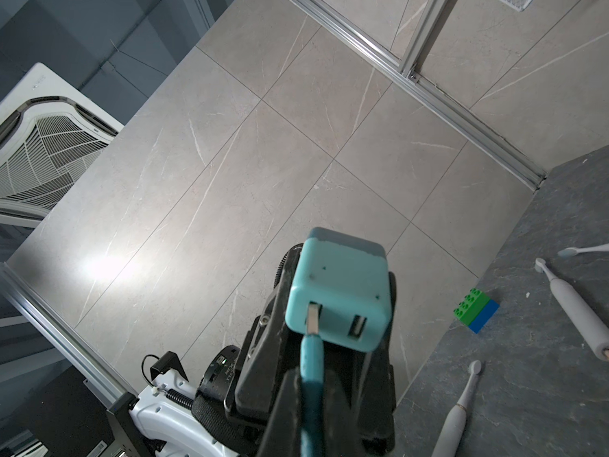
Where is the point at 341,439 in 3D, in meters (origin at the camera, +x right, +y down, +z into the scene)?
(0.009, 0.047, 0.064)

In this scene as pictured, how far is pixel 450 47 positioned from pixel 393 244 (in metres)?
0.434

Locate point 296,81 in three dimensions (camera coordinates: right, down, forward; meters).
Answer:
(-0.022, -0.374, 0.745)

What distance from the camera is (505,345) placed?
0.410 meters

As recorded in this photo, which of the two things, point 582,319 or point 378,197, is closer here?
point 582,319

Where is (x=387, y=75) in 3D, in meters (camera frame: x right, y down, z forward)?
(0.226, -0.388, 0.737)

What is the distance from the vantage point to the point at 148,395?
0.339 metres

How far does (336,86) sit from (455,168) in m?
0.376

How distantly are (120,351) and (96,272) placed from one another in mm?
192

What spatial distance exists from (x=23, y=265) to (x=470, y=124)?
117.6 cm

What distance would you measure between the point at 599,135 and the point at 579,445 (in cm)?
54.6

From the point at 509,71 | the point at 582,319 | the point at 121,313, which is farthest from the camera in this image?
the point at 121,313

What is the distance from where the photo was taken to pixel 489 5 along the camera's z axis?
0.485 m

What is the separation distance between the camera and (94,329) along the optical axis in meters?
0.681

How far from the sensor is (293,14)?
77.0 cm

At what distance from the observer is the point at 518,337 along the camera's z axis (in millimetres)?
399

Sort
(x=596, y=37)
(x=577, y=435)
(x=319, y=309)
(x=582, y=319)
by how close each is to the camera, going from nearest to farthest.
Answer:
(x=319, y=309) → (x=577, y=435) → (x=582, y=319) → (x=596, y=37)

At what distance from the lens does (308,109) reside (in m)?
0.734

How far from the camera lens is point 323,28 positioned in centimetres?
76.0

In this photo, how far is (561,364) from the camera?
0.319 metres

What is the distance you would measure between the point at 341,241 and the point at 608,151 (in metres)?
0.662

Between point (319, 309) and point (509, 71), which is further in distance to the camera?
point (509, 71)

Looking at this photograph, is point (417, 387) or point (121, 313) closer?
point (417, 387)
